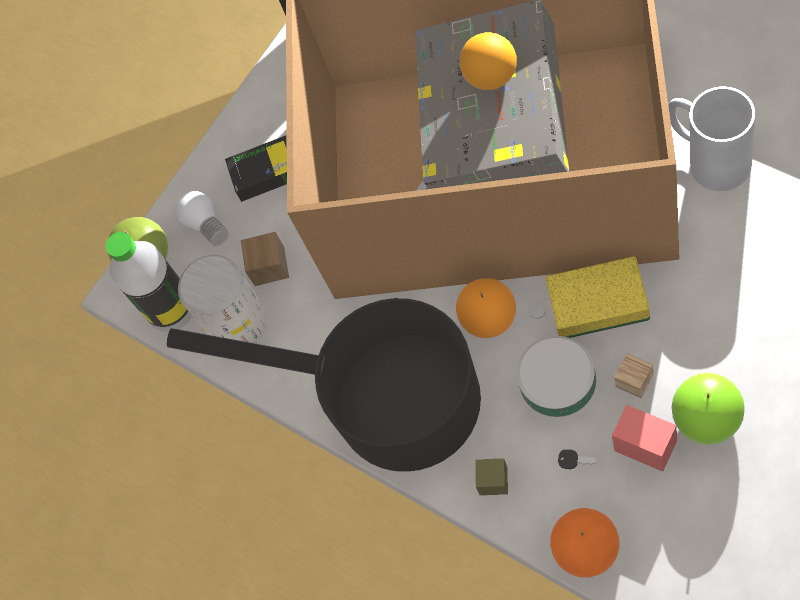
Operator: How much deeper does point x=488, y=590 sit in the image than the pot at pixel x=380, y=380?
Robot: Roughly 0.52 m.
Operator: Give an estimate of the distance between the box at pixel x=497, y=117 and the can at pixel x=221, y=299.
Robot: Roughly 0.36 m.
Operator: What's the z-distance of the box at pixel x=497, y=117 from the camera?
Robot: Roughly 1.60 m.
Operator: Checking: how far is the can at pixel x=221, y=299 from my camera right now?
Robot: Roughly 1.61 m.
Operator: Checking: how far is the key at pixel x=573, y=459 from my camera right now?
Robot: Roughly 1.57 m.
Operator: Quick check: how far is the pot at pixel x=380, y=380 from the key at pixel x=573, y=459?
Robot: Roughly 0.24 m.
